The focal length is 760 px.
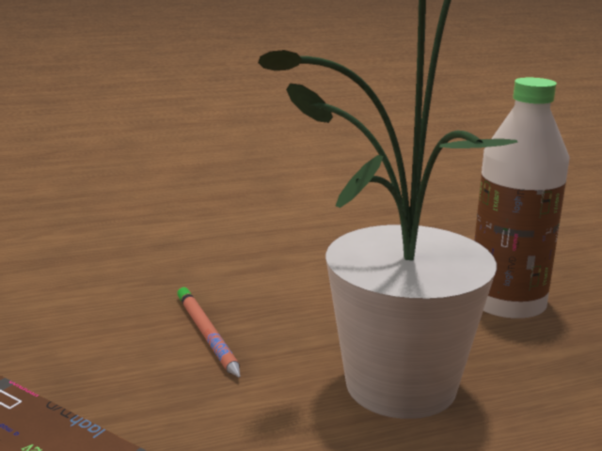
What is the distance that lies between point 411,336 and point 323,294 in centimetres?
19.8

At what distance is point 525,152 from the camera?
566 millimetres

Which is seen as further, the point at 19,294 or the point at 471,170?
the point at 471,170

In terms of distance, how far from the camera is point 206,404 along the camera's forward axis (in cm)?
50.7

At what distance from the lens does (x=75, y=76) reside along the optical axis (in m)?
1.436

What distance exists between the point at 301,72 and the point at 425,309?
3.597 ft

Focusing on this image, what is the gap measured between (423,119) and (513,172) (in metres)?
0.148

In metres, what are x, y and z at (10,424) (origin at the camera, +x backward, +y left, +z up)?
(-0.377, 0.144, -0.098)

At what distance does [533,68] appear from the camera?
154.3 cm

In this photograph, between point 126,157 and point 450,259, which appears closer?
point 450,259

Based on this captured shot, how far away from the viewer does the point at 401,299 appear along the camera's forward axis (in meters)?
0.443

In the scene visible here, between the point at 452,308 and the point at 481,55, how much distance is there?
51.82 inches

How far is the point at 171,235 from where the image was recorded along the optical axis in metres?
0.761

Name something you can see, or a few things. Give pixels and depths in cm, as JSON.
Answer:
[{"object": "bottle", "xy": [523, 202], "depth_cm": 57.6}, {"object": "pen", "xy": [209, 332], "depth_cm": 57.3}]

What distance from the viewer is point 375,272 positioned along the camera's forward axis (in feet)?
1.544

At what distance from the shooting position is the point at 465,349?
1.580 ft

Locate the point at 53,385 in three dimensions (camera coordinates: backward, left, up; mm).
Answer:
(-525, 171, -110)

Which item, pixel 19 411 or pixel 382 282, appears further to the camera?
pixel 382 282
